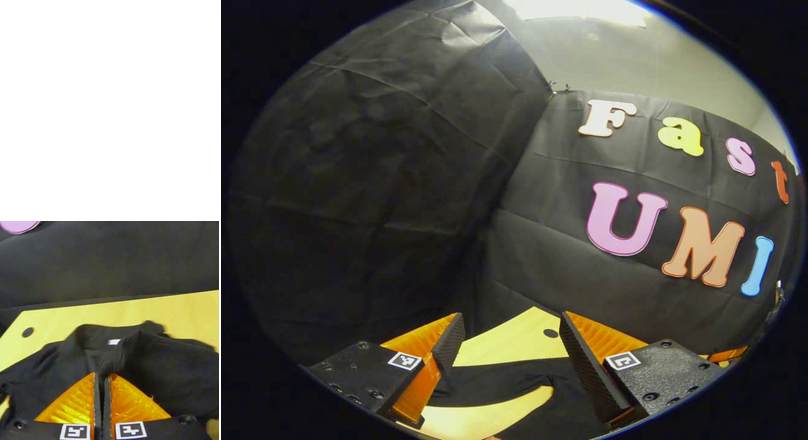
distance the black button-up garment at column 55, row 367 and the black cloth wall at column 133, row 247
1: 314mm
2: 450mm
2: 450mm
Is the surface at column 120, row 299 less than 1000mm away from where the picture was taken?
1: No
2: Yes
2: Yes
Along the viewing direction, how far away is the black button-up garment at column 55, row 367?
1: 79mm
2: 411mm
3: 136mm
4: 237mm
2: 411mm
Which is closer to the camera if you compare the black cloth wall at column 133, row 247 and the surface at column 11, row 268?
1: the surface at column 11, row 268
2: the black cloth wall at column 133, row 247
2: the black cloth wall at column 133, row 247
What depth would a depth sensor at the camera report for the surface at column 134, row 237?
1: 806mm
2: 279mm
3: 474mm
3: 474mm
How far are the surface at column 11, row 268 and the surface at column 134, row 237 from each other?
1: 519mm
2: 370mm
1: 519mm
